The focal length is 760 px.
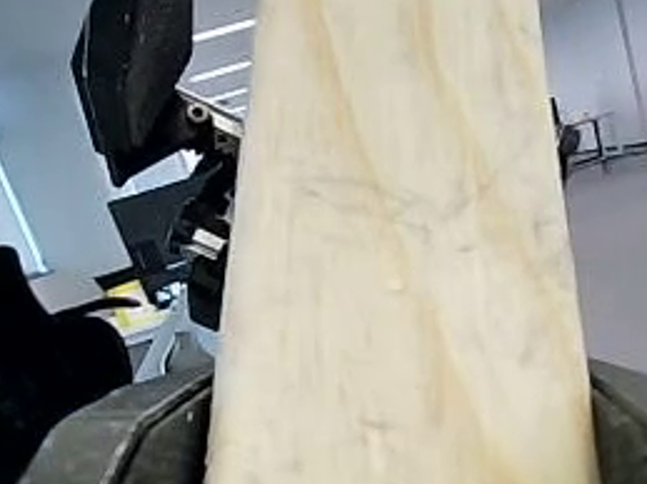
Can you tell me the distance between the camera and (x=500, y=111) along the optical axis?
8.9cm

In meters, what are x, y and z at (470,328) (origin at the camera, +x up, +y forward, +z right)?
(-0.009, 0.077, 0.015)

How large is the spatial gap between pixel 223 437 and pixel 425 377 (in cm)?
2.1

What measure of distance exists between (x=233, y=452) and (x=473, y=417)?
24 mm

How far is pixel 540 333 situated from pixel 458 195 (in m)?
0.018

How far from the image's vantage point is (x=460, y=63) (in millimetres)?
93

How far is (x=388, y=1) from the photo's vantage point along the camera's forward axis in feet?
0.314

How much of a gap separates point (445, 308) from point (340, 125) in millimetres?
25

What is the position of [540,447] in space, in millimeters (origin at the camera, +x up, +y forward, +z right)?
(-20, 71, 21)

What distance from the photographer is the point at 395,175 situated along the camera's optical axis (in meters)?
0.086

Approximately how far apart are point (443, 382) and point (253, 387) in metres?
0.019

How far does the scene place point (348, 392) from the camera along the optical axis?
2.92 inches

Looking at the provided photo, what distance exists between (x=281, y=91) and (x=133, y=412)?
40 mm

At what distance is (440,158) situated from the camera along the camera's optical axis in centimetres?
8.7

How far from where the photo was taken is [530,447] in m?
0.071

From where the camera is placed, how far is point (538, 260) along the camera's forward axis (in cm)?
8.0

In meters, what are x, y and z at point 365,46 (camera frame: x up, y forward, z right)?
(0.023, 0.093, 0.005)

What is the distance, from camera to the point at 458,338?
3.03 inches
